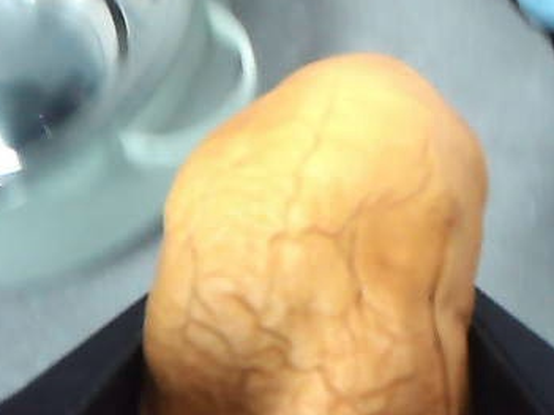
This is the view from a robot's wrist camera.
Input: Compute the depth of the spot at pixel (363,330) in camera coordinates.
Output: About 0.088 m
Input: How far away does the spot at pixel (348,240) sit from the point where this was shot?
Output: About 0.090 m
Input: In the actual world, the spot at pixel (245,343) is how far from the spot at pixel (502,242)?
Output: About 0.324 m
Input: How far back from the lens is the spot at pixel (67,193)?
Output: About 0.296 m
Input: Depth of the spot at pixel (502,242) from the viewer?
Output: About 0.387 m
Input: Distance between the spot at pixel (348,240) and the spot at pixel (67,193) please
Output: About 0.227 m
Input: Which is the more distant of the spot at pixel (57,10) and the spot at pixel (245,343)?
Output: The spot at pixel (57,10)
